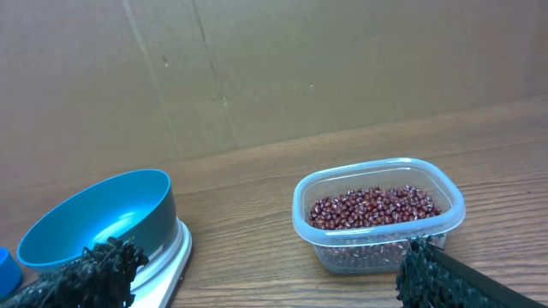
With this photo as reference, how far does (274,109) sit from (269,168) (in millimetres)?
146

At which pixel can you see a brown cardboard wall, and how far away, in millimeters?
[258,68], 571 millimeters

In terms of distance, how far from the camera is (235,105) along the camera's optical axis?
0.609 m

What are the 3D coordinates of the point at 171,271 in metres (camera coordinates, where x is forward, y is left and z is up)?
(0.319, 0.116, -0.138)

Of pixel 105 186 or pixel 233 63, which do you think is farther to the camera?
pixel 233 63

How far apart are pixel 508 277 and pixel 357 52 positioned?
42.7 cm

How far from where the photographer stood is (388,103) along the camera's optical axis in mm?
577

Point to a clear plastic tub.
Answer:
(381, 246)

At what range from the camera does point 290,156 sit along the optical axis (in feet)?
1.815

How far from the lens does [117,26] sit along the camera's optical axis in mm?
555

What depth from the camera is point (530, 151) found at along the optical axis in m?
0.393

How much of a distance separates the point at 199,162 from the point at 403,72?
1.548 feet

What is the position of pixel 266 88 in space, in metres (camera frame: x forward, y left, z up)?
(0.588, 0.011, 0.136)

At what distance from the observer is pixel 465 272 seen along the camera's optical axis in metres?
0.069

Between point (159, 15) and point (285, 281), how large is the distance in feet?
1.742

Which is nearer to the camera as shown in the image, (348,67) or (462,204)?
(462,204)

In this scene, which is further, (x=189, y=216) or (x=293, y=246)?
(x=189, y=216)

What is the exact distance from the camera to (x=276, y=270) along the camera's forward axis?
31.3 centimetres

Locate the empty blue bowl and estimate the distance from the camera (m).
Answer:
(97, 217), 0.382 m

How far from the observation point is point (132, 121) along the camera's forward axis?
64.2 centimetres

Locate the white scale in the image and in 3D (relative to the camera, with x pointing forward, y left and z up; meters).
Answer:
(163, 260), at (0.319, 0.124, -0.125)
